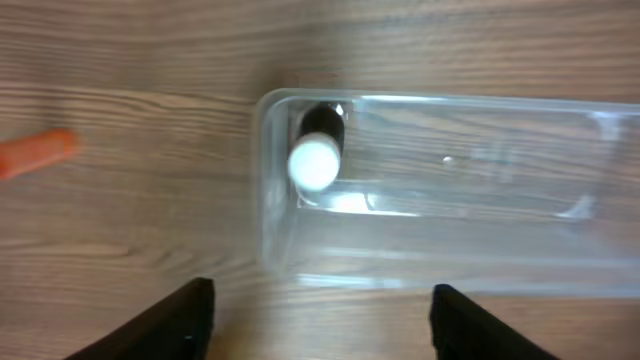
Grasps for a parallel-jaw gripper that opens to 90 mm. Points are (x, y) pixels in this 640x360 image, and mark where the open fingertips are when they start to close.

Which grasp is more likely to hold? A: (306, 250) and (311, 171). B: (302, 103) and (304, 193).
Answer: B

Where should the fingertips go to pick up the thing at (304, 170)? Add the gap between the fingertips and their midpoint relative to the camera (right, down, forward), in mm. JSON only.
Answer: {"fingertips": [[277, 146], [354, 155]], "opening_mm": 50, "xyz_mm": [-4, -19, 211]}

